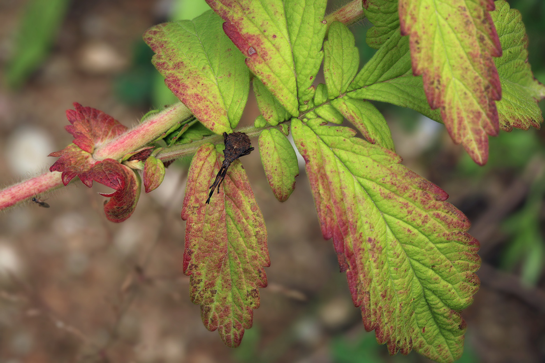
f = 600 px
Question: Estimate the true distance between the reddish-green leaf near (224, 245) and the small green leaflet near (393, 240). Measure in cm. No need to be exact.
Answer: approximately 3 cm

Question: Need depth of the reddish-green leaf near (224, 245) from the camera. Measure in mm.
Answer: approximately 102 mm

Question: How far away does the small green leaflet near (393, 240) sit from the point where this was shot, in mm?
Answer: approximately 102 mm

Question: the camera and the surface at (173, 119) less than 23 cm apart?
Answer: yes

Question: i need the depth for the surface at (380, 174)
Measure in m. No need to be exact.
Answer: approximately 0.10 m

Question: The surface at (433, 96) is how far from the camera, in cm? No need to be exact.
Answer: approximately 9 cm

